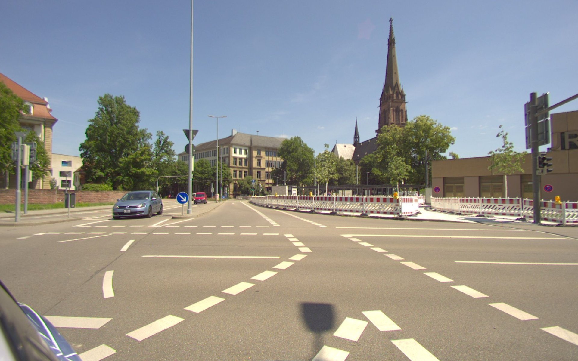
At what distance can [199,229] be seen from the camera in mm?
10760

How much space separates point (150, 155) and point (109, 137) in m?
8.60

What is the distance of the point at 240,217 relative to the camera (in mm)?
15941

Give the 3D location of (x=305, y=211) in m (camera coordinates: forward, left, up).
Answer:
(21.29, -1.49, -2.21)

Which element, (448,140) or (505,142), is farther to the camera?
(448,140)

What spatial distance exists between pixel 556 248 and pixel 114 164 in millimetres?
70992

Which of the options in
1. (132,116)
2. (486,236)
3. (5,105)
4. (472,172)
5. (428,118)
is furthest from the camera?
(428,118)

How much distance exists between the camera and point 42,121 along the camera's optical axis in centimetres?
5334

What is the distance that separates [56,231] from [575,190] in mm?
32322

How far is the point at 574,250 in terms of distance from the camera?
6.95 m

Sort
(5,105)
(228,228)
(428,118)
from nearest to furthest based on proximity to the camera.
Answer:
(228,228) < (5,105) < (428,118)

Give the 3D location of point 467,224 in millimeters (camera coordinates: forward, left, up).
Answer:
(13275, -8088, -1921)

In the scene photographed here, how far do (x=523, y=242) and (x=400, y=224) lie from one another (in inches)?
184

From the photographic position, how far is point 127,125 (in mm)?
63509

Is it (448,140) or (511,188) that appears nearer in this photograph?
(511,188)

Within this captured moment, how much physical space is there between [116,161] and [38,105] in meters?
16.0

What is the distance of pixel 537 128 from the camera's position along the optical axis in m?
14.5

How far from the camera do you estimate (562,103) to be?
43.0 feet

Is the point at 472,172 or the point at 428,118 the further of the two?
the point at 428,118

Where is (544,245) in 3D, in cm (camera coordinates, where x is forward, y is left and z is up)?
(757, -655, -163)

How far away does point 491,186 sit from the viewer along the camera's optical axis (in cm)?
2679

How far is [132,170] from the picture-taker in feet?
196

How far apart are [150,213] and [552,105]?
20056mm
